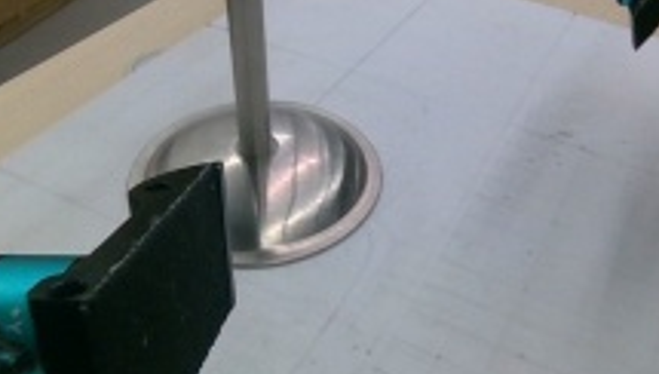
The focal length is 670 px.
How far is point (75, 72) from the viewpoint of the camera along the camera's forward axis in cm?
51.9

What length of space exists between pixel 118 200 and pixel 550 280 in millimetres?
245

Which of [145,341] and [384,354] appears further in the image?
[384,354]

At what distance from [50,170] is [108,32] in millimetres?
197

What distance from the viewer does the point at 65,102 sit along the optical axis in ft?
1.604

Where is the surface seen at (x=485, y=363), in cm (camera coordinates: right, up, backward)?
(7.4, -8.3, -31.0)

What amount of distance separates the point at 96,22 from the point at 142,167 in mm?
1515

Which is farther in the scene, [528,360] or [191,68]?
[191,68]

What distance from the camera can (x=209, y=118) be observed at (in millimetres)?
443

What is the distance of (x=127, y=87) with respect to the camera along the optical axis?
0.475m

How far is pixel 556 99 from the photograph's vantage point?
0.475 metres

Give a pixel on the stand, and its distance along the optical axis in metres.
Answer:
[271, 170], 0.402 metres

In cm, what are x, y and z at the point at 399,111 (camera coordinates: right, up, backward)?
(5.0, 5.3, -46.1)

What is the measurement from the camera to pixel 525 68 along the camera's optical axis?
1.658 ft

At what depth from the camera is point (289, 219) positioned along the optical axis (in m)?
0.375

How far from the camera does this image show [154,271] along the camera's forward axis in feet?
0.261

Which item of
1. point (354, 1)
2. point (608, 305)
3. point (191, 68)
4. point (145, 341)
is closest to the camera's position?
point (145, 341)

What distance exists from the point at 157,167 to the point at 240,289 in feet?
0.338
